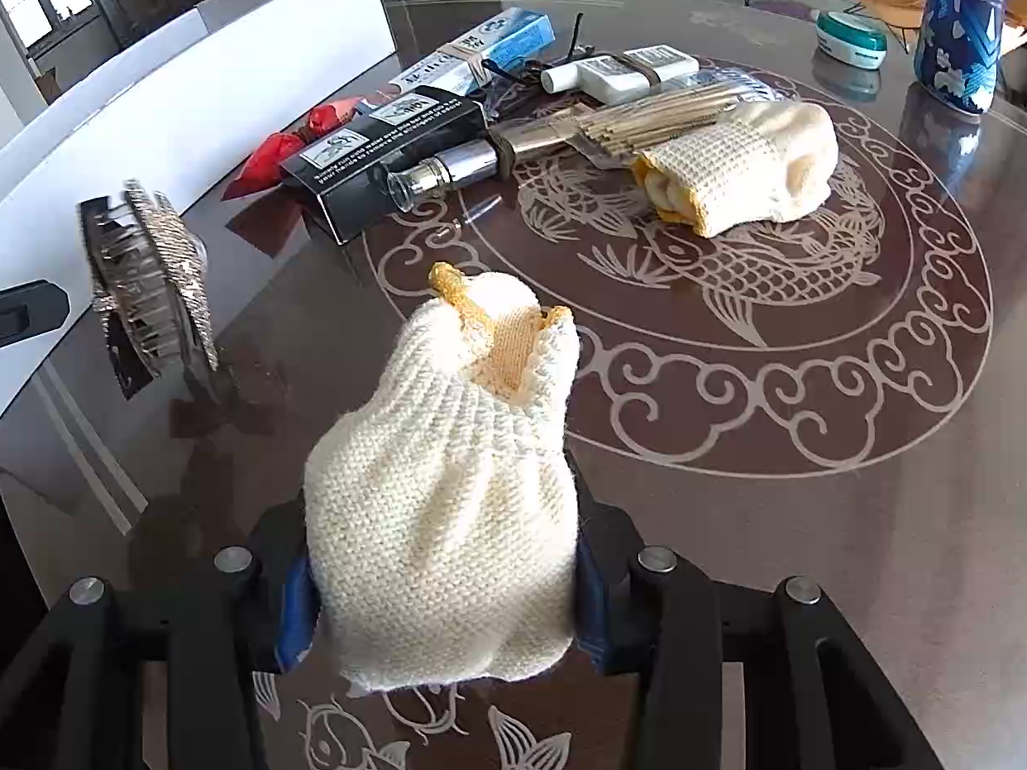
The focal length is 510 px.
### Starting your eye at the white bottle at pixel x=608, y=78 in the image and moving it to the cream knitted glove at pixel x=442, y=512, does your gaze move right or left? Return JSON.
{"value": "left"}

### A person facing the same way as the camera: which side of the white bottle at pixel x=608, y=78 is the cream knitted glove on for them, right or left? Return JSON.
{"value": "left"}

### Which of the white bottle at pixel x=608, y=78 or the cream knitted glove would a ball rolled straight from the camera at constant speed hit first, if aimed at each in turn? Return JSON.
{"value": "the cream knitted glove"}

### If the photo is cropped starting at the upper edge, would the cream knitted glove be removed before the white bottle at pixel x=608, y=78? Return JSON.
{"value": "no"}

